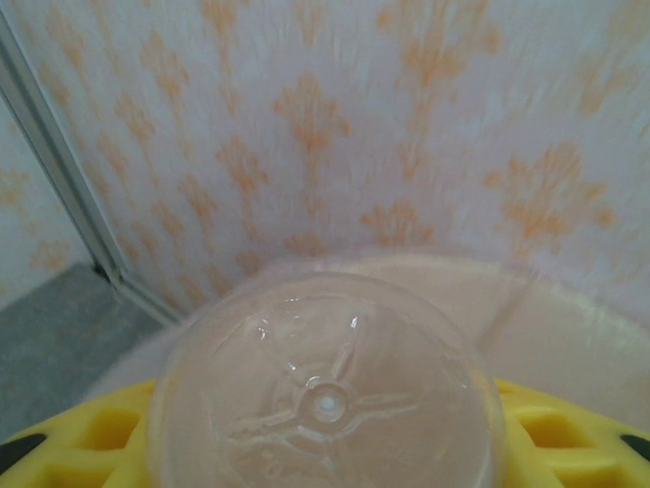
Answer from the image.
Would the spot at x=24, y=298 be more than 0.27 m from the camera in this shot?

Yes

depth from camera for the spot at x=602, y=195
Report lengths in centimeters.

Roughly 17.3 cm from the viewpoint.

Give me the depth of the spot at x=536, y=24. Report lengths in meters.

Roughly 0.153 m.

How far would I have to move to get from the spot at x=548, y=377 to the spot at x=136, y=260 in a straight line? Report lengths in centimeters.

About 58.0 cm.

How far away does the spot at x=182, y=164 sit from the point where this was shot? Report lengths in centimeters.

Looks like 37.2 cm.

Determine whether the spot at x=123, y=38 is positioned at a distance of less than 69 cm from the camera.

Yes

